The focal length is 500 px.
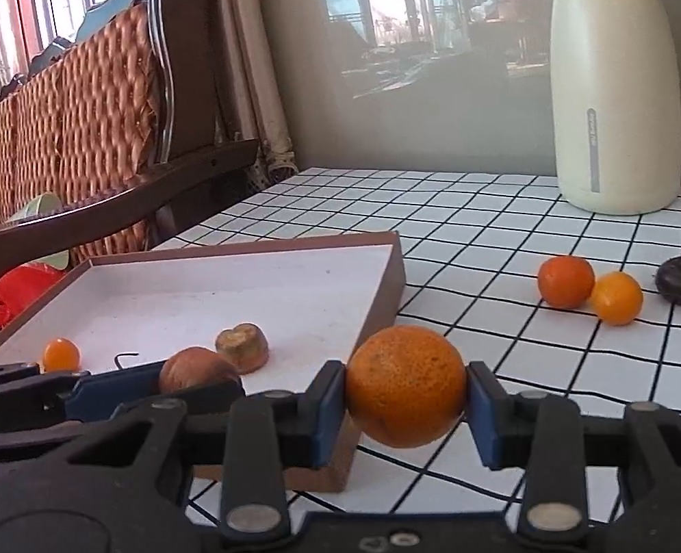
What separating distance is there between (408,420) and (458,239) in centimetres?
36.5

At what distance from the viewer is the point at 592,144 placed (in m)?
0.418

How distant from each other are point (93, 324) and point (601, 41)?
0.547 meters

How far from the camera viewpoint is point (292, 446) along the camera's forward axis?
0.320ft

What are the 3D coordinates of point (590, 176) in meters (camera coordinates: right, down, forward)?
(0.233, -0.094, 0.434)

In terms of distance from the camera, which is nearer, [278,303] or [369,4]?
[278,303]

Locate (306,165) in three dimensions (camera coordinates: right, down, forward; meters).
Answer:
(-0.061, -0.193, 0.882)

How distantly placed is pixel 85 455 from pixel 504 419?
0.260 feet

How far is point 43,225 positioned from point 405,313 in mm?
473

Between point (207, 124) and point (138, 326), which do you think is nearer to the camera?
point (138, 326)

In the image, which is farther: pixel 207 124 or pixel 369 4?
pixel 207 124

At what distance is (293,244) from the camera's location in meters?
0.428

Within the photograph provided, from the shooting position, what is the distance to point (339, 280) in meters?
0.424

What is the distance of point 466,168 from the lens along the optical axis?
0.682 metres

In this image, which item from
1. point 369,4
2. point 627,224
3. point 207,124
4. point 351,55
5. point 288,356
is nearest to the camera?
point 288,356

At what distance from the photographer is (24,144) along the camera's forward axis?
4.257 feet

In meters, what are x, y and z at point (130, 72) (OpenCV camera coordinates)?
(-0.369, -0.339, 0.776)

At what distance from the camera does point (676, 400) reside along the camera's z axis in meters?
0.227

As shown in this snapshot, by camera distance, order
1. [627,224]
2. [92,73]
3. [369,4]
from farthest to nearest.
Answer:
1. [92,73]
2. [369,4]
3. [627,224]

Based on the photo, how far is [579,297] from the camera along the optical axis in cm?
31.7

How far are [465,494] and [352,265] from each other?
0.752 ft

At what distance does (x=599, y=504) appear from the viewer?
7.48 inches

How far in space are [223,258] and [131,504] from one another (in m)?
0.402
